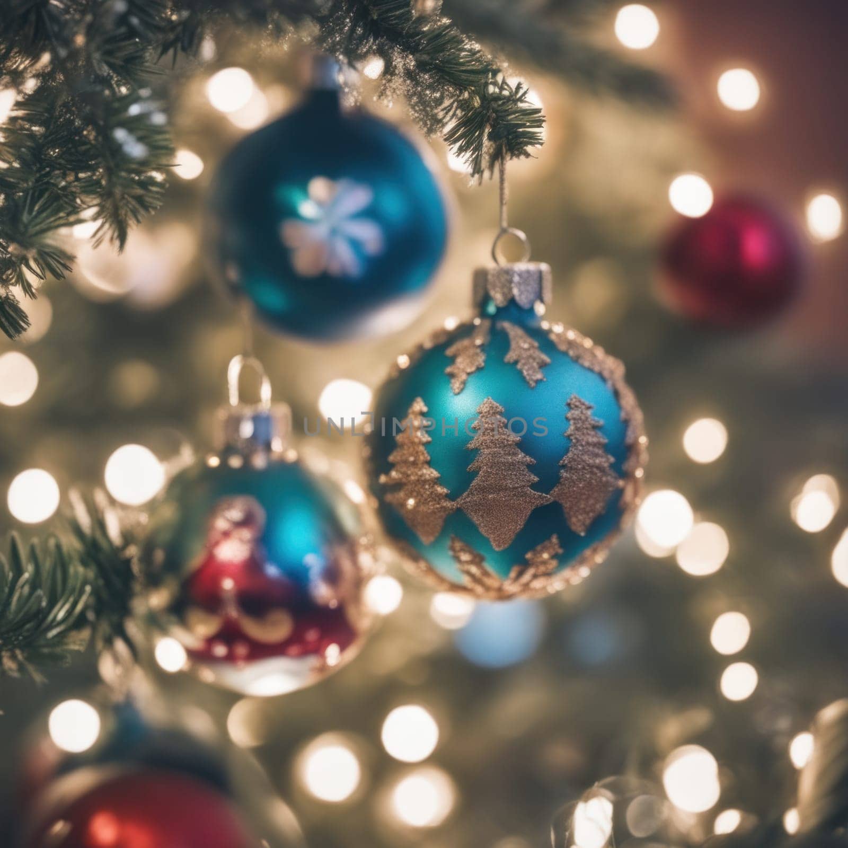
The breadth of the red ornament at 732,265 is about six centimetres.
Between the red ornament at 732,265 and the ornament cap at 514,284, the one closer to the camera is the ornament cap.
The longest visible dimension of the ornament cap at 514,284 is two centimetres.
